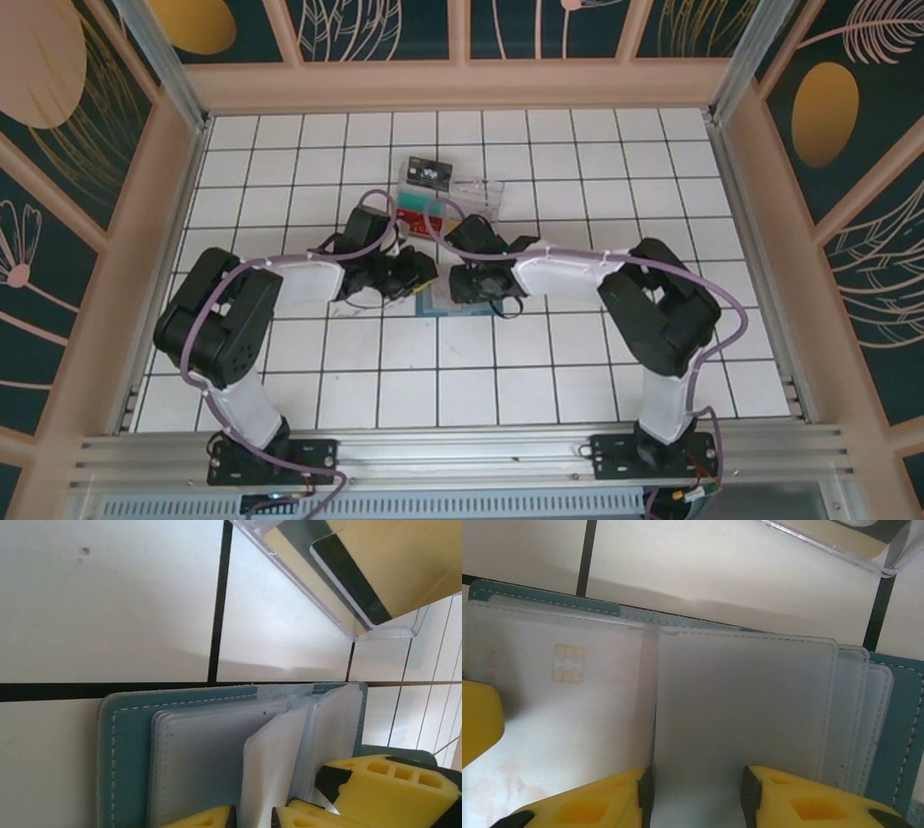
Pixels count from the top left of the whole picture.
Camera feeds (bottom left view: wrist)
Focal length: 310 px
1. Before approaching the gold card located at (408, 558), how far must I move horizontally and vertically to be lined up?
In the plane at right angles to the fingers, the tool must move to align with the gold card located at (408, 558) by 5.7 centimetres to the right and 7.2 centimetres up.
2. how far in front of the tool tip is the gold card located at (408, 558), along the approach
The axial distance from the jaws to the gold card located at (408, 558) is 5.9 centimetres.
